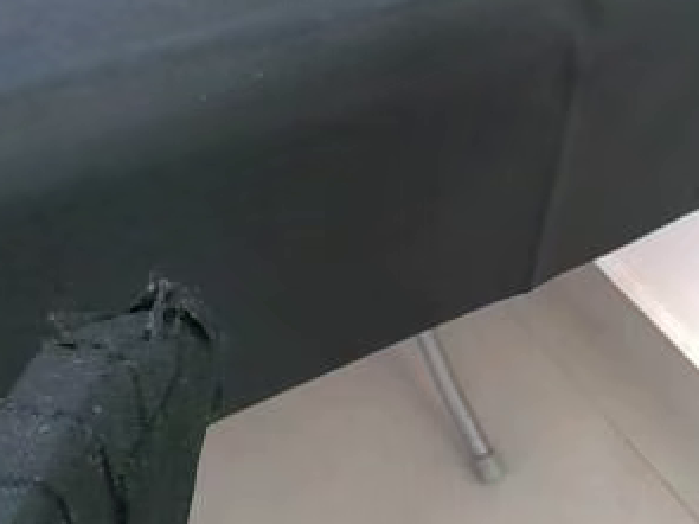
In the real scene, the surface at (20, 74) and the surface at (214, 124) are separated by 43 mm, point to point.
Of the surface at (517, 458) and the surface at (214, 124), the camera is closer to the surface at (214, 124).
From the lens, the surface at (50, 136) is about 215 mm away.
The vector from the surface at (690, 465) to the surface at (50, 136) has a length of 962 mm.
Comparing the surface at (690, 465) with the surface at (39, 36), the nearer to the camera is the surface at (39, 36).
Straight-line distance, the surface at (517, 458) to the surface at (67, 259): 860 mm.
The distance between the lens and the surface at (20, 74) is 220 mm.
